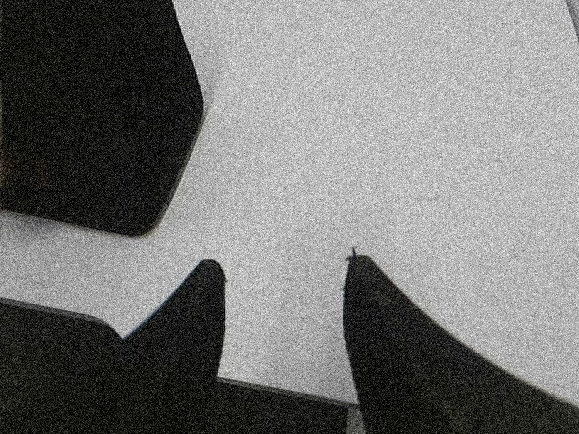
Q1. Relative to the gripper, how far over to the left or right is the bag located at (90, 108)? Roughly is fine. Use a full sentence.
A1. Measured sideways from the fingers, the position of the bag located at (90, 108) is 13 centimetres left.

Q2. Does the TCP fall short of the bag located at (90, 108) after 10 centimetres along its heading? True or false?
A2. True.

